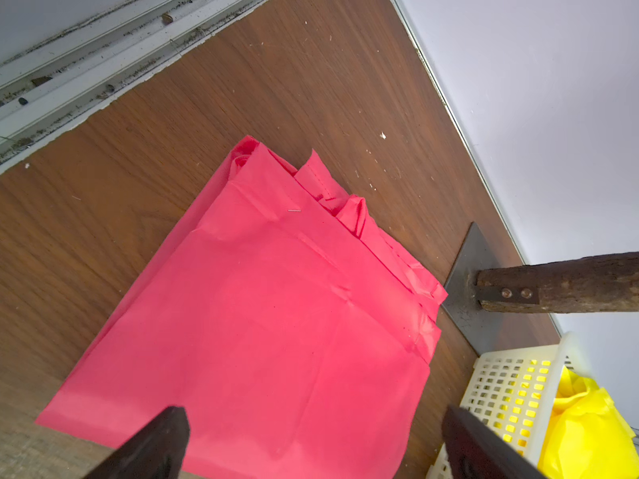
What is the depth value of point (296, 111) (mm)? Tell me briefly. Close to 271 mm.
Q: distance between point (524, 38) and point (412, 411) (mm)? Tell me briefly. Roughly 431 mm.
In this picture, how far from the camera is point (259, 185) (mm)? Answer in a sentence. The depth is 215 mm.
Say how far point (609, 218) is from point (296, 111). (Unit: mm) Tell me briefly. 481 mm
camera to point (524, 38) longer than camera to point (298, 271)? Answer yes or no. Yes.
In this picture, how far from the camera is point (412, 411) (mm)? Tell me briefly. Around 259 mm.
How much distance separates the camera from point (451, 375) (mm)? Tell me briefly. Somewhere near 354 mm.
What's the z-distance of point (609, 218) from the camera (mm)? Tell me briefly. Roughly 412 mm.
